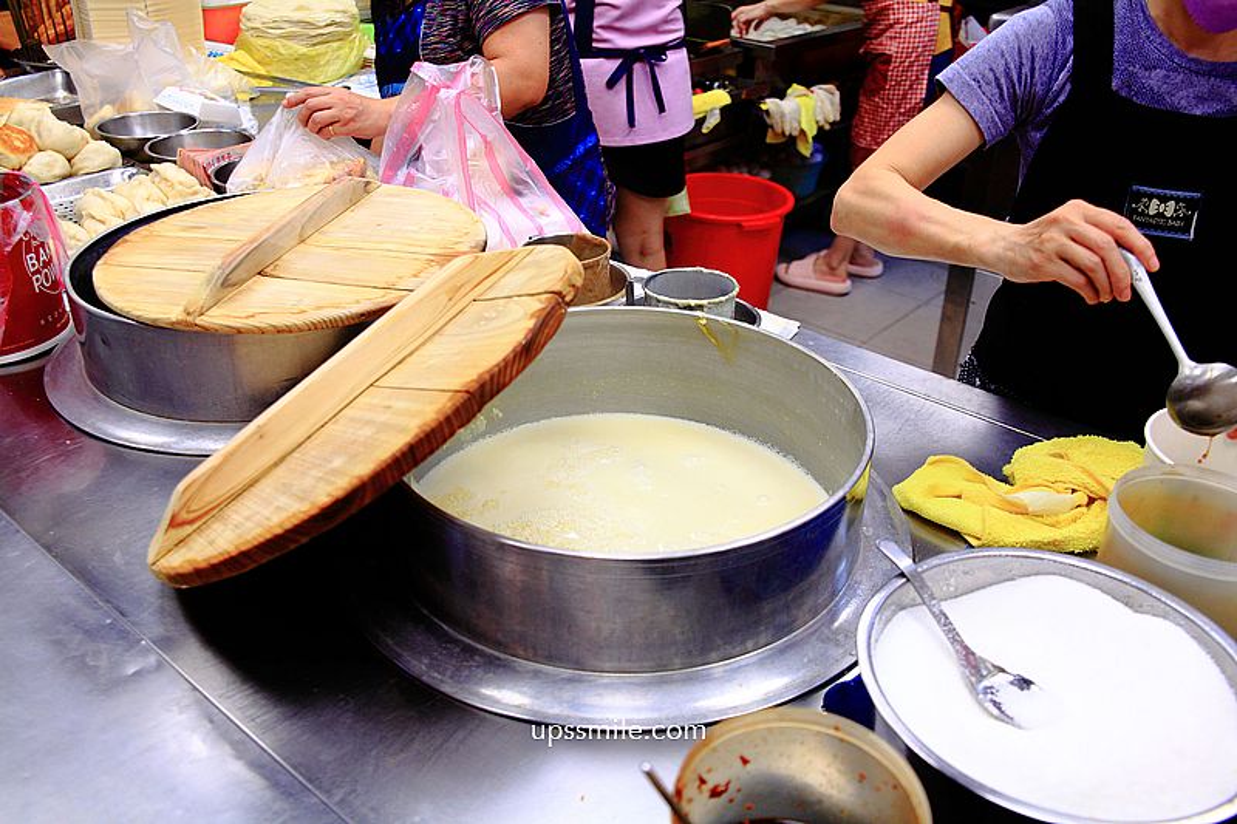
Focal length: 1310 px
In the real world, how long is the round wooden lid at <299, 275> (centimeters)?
It measures roughly 46 cm.

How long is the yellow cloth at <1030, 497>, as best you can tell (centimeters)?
Estimated 25 cm.

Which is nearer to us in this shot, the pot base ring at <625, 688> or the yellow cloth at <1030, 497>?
Pretty sure it's the pot base ring.

